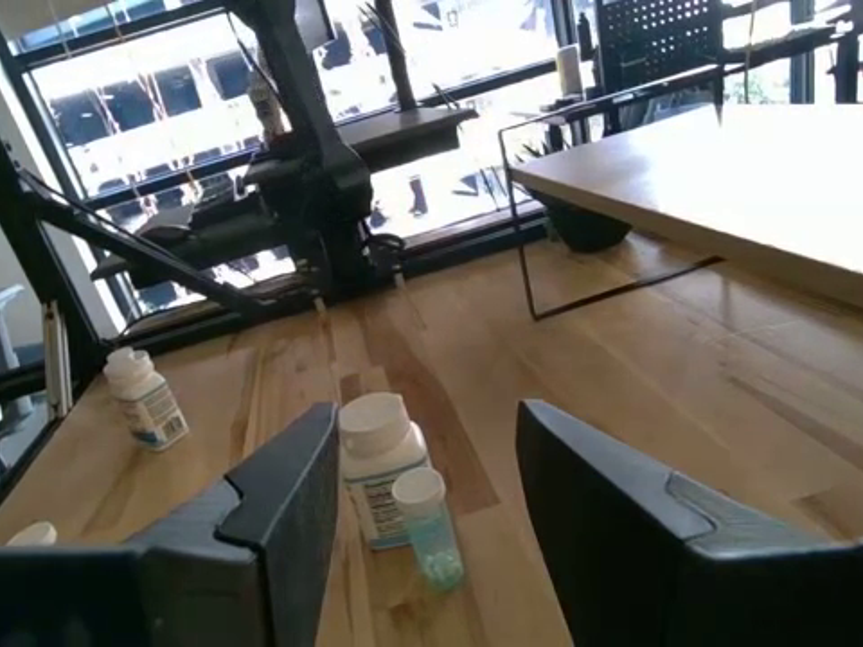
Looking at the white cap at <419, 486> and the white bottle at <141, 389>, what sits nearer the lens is the white cap.
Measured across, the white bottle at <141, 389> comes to 0.04 meters.
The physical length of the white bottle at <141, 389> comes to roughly 0.10 meters.
